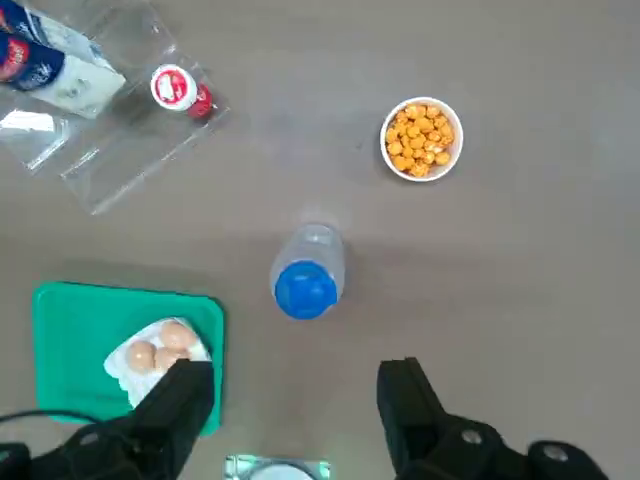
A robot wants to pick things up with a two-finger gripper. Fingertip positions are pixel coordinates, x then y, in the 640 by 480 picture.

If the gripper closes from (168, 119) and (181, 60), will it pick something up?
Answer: Yes

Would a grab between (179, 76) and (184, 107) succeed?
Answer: No

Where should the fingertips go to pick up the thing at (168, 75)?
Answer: [[171, 117], [191, 66]]

